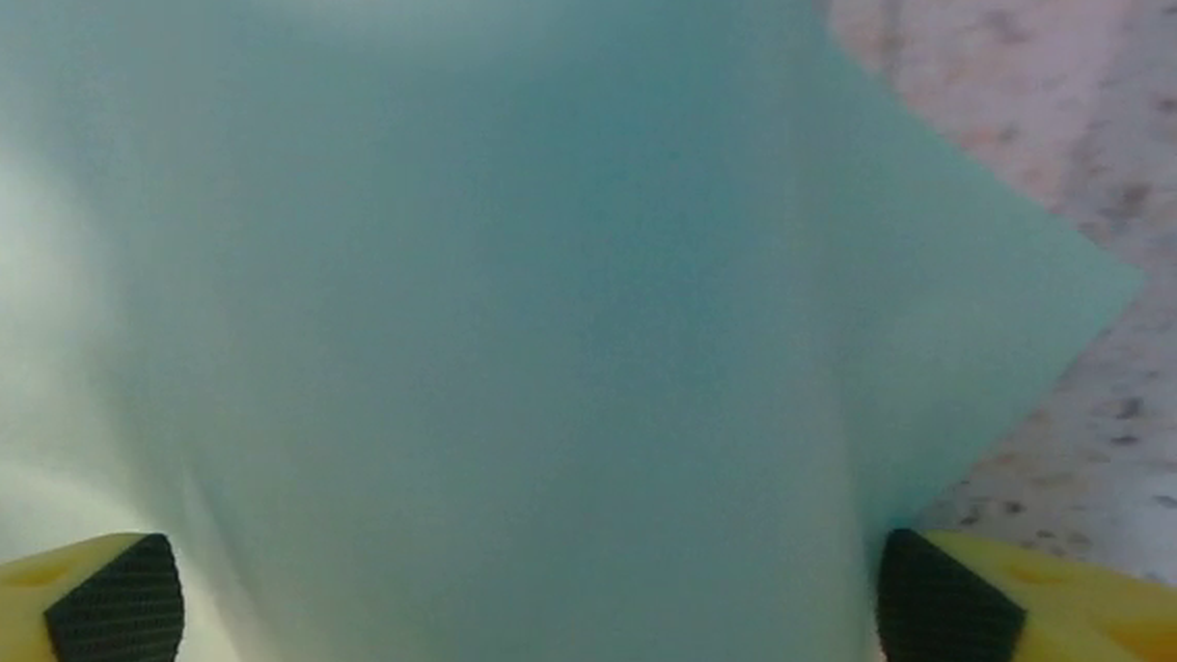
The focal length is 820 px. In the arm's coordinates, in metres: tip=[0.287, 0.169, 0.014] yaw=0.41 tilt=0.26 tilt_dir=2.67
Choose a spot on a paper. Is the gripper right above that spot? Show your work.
Paper: pixel (380, 200)
Where the gripper would land: (534, 547)
Offset right in the image ≈ -0.018 m
Offset up in the image ≈ 0.043 m
Image right, in the arm's axes = (cos(yaw), sin(yaw)) = (cos(0.41), sin(0.41)) = (0.917, 0.399)
Image up, in the arm's axes = (-sin(yaw), cos(yaw)) = (-0.399, 0.917)
Move = offset right * image right + offset up * image up = -0.018 * (0.917, 0.399) + 0.043 * (-0.399, 0.917) = (-0.034, 0.032) m
Goal = tip + move = (0.287, 0.169) + (-0.034, 0.032) = (0.253, 0.201) m
Length of the move = sqrt((-0.034)^2 + 0.032^2) = 0.047 m
Lined up (within 0.02 m)? 0.047 >= 0.02, so no
